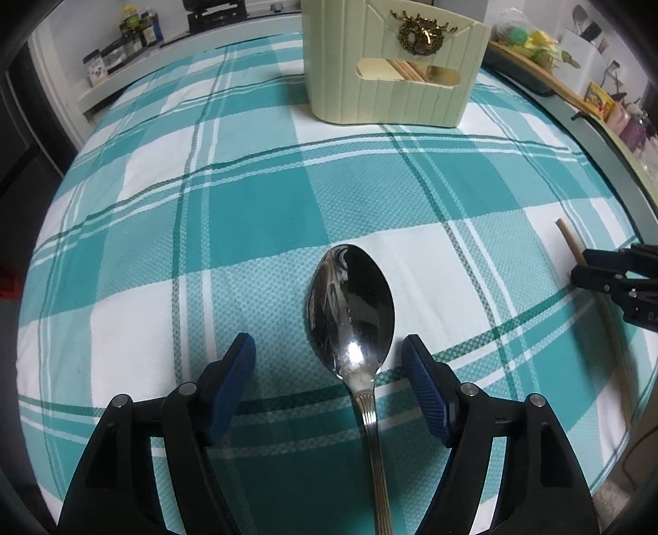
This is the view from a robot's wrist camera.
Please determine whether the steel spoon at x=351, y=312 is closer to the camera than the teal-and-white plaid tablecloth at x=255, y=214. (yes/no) Yes.
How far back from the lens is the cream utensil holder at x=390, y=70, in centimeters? 15.8 cm.
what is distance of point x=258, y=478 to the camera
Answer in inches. 3.4 in.
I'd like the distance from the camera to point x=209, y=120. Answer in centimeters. 20.7 cm.
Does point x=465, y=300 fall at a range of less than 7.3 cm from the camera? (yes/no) No.
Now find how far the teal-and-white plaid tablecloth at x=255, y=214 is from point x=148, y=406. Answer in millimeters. 122 mm.
